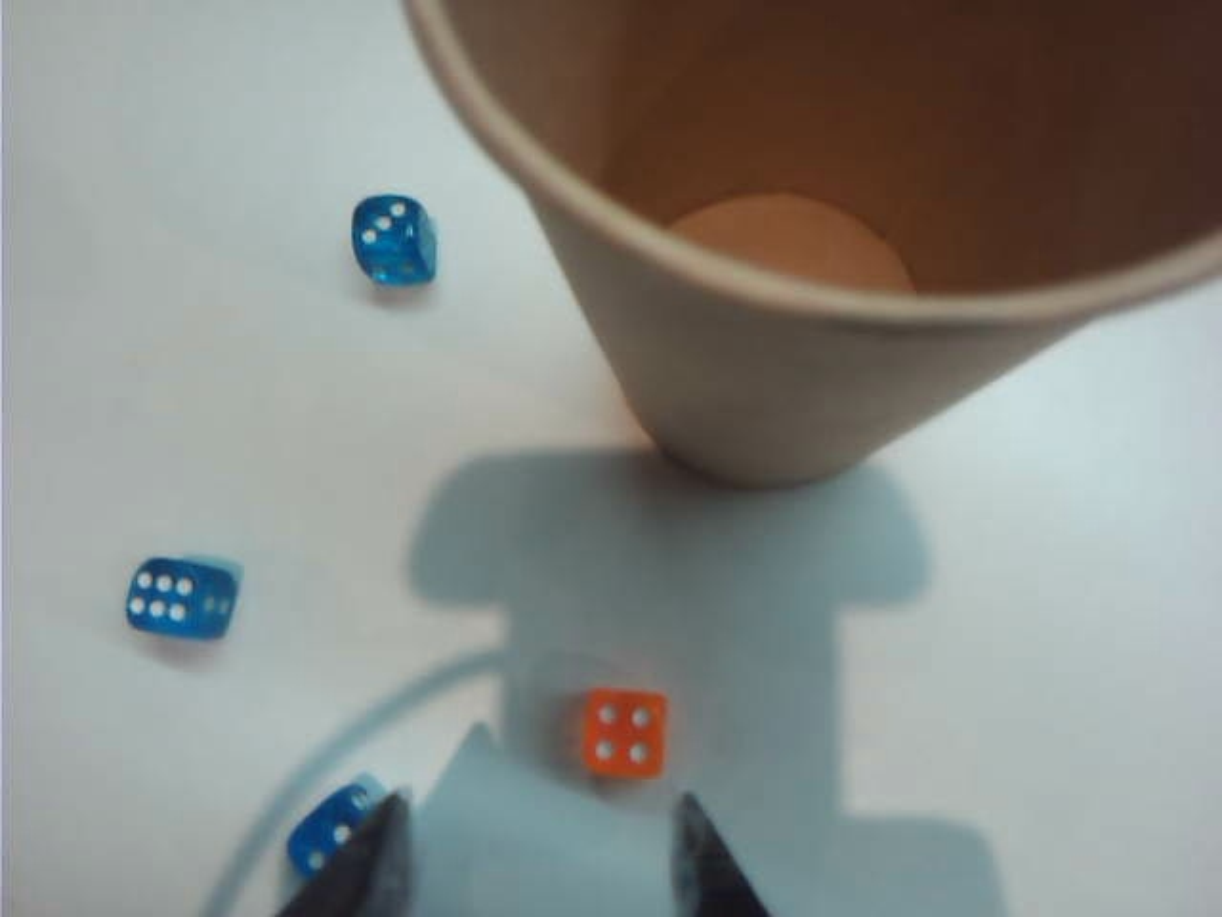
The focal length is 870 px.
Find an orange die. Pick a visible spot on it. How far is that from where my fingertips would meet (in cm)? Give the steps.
Where the fingertips would meet: pixel (540, 794), depth ≈ 9.6 cm
Orange die: pixel (625, 730), depth ≈ 12.5 cm
Forward = object depth − fingertip depth = 12.5 − 9.6 = 2.9 cm
Right of the fingertips ≈ 0.9 cm
Down from the fingertips ≈ 0.2 cm
Distance = √(forward² + right² + down²) = √(2.9² + 0.9² + 0.2²) = 3.0 cm
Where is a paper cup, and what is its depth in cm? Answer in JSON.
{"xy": [802, 251], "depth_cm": 15.0}
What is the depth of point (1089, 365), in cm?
14.7
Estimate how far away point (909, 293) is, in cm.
14.7
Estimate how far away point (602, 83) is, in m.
0.111
